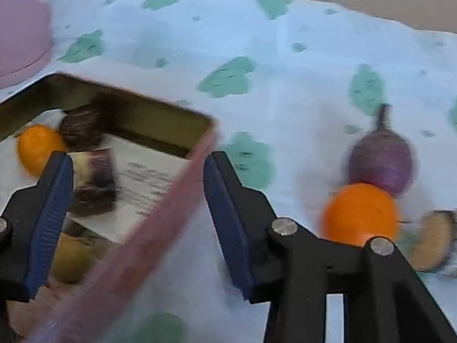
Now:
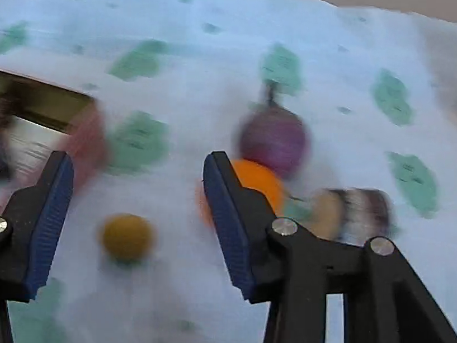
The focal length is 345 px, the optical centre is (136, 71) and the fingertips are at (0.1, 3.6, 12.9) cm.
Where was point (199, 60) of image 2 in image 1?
[290, 79]
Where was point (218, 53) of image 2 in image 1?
[308, 73]
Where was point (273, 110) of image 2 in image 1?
[382, 133]
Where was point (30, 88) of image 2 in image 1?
[125, 102]
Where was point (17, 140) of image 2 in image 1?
[117, 160]
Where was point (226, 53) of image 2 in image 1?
[316, 73]
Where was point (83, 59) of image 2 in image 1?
[168, 73]
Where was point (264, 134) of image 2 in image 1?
[376, 157]
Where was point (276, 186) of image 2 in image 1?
[390, 210]
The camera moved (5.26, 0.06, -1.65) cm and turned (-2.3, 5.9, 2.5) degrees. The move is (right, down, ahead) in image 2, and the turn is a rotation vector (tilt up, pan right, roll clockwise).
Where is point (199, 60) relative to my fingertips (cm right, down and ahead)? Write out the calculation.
Match in image 1: (290, 79)
Lens distortion: too large to triangulate
Depth by eye ≈ 34.3 cm
Right of the camera = (x − centre x) × depth ÷ focal length = (199 − 136) × 34.3 ÷ 345 = 6.3 cm
Down from the camera = (y − centre y) × depth ÷ focal length = (60 − 71) × 34.3 ÷ 345 = -1.1 cm
Offset = (right, down, depth) − fingertips = (6.3, -1.1, 34.3) − (0.1, 3.6, 12.9) = (6.2, -4.7, 21.4) cm
If I closed now, would that point be between the fingertips? no
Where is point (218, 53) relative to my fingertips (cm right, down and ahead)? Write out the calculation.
Match in image 1: (308, 73)
Lens distortion: too large to triangulate
Depth by eye ≈ 34.4 cm
Right of the camera ≈ 8.4 cm
Down from the camera ≈ -1.8 cm
Offset = (right, down, depth) − fingertips = (8.4, -1.8, 34.4) − (0.1, 3.6, 12.9) = (8.3, -5.4, 21.5) cm
If I closed now, would that point be between the fingertips? no
